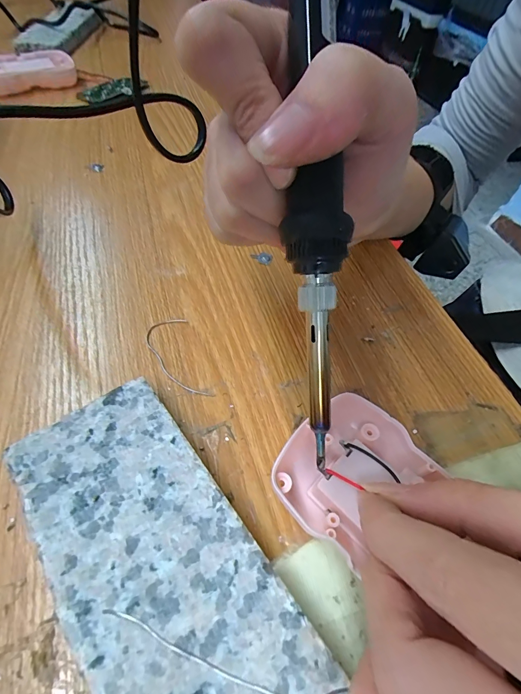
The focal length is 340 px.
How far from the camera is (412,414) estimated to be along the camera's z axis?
6.25 inches

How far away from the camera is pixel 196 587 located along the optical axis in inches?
4.07

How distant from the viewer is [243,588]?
10.4 cm

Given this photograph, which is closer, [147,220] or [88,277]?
[88,277]

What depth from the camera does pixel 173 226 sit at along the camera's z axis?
22.6cm

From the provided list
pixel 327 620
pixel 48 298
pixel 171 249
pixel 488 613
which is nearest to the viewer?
pixel 488 613

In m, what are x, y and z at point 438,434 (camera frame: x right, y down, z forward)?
(0.081, 0.039, 0.153)

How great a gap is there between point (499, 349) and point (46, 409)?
0.28 metres

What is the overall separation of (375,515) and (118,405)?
0.332 feet

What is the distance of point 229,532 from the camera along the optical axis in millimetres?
113

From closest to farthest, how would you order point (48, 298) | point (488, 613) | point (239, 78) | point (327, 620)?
point (488, 613)
point (239, 78)
point (327, 620)
point (48, 298)

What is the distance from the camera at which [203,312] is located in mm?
186

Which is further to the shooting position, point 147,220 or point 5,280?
point 147,220

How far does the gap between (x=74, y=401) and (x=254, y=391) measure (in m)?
0.08

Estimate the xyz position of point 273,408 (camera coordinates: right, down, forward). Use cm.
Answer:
(0.6, 2.8, 15.6)

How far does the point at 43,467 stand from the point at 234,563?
0.244 ft

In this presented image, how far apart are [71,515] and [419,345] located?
0.573 ft

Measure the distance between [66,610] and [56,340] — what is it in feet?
0.38

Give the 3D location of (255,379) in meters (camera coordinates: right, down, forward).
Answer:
(-0.002, 0.015, 0.164)

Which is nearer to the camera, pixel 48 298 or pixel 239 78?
pixel 239 78

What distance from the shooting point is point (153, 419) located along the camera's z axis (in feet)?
0.44

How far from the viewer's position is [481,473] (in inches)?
5.59

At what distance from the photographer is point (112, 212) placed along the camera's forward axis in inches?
9.11
